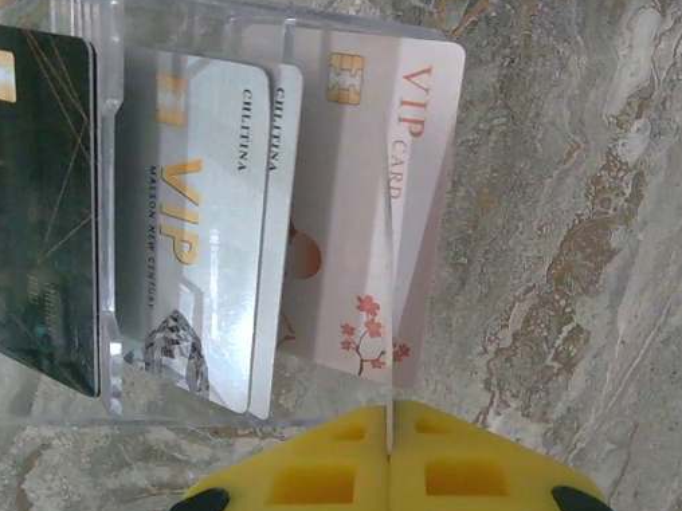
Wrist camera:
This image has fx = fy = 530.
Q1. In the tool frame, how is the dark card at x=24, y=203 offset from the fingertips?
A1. 78 mm left, 29 mm up, 35 mm forward.

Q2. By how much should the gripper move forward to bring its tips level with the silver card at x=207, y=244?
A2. Approximately 31 mm.

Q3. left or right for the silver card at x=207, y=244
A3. Left.

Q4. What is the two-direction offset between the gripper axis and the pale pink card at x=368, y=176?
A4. 4 mm left, 34 mm up.

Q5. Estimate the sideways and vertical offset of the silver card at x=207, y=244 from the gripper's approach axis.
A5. 39 mm left, 21 mm up.

